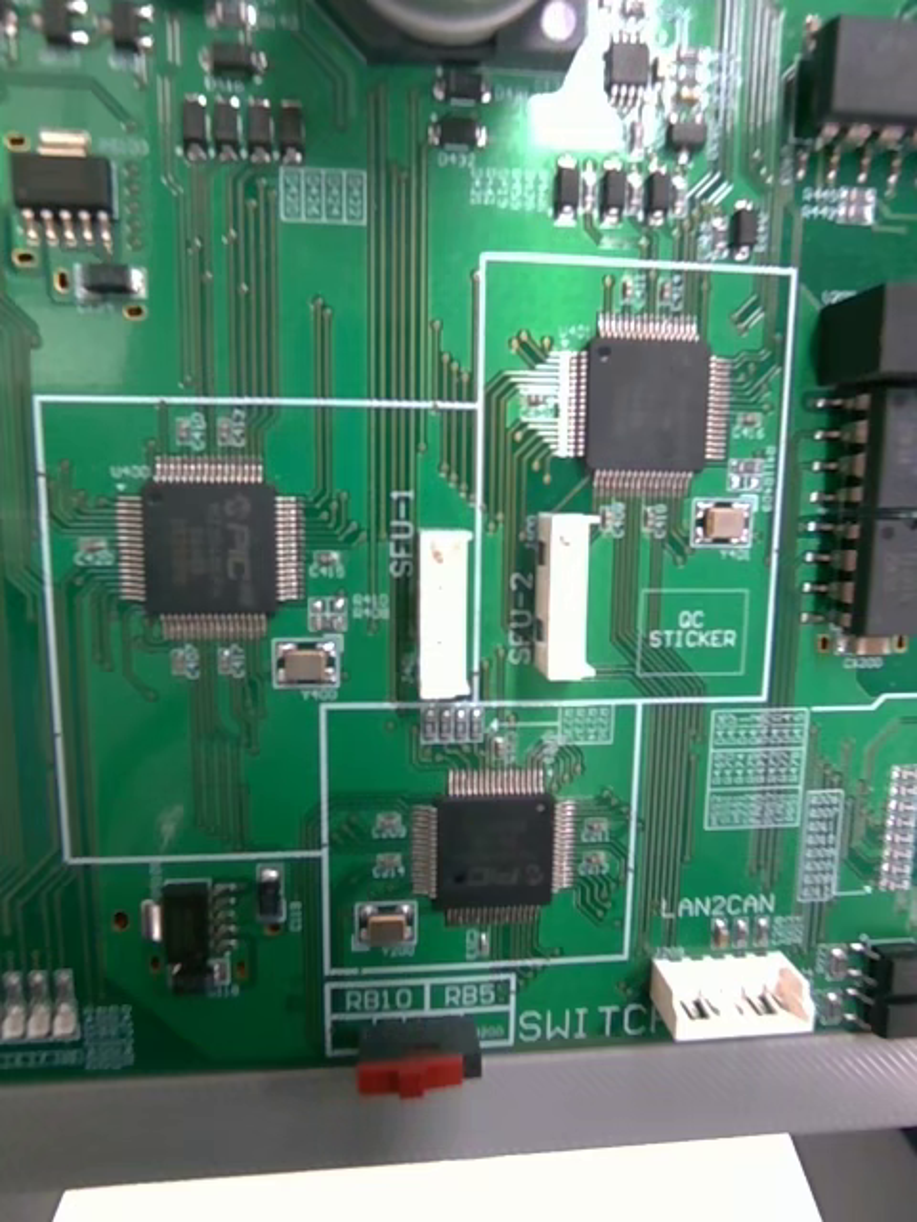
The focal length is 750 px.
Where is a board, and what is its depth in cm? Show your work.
Pixel: (383, 384)
Opposite edges: (458, 71), (458, 1016)
Apparent size = 1016 - 71 = 945 px
True size ≈ 7.6 cm
Distance from the camera = focal length × true size / apparent size = 750 × 7.6 / 945 = 6.0 cm
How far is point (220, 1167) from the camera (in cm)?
6.6
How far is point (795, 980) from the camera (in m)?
0.065
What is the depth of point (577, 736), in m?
0.063
